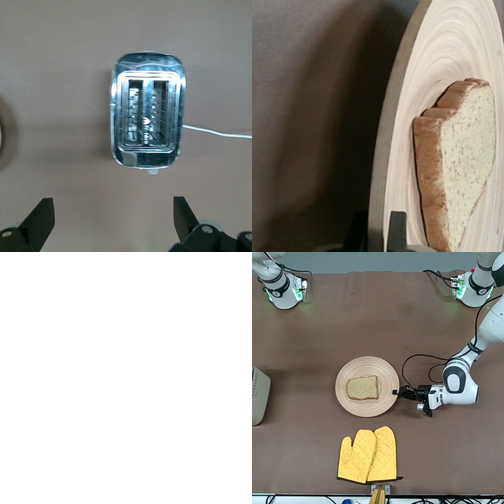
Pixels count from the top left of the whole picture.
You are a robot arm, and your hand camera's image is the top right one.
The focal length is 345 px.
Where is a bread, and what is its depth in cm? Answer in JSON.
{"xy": [461, 155], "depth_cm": 25.4}
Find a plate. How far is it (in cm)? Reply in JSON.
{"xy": [444, 48], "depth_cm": 24.2}
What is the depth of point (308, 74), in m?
0.16
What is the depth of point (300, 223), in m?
0.16
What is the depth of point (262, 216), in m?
0.14
